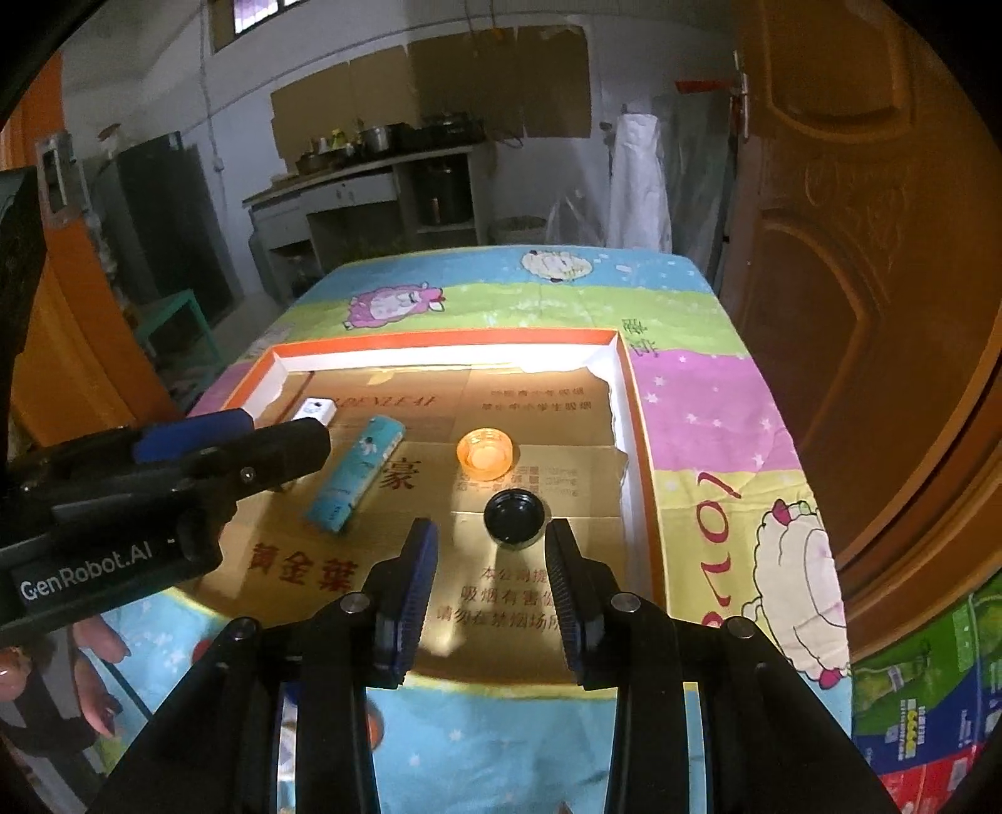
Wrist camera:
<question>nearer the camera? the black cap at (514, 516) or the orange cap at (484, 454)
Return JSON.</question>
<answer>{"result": "black cap"}</answer>
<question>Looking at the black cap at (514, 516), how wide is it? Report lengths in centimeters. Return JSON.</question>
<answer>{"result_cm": 3.0}</answer>
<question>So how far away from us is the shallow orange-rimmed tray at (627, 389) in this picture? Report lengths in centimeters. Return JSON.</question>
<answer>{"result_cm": 23.0}</answer>
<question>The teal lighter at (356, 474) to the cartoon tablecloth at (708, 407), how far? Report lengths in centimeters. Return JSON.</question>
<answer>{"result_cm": 24.0}</answer>
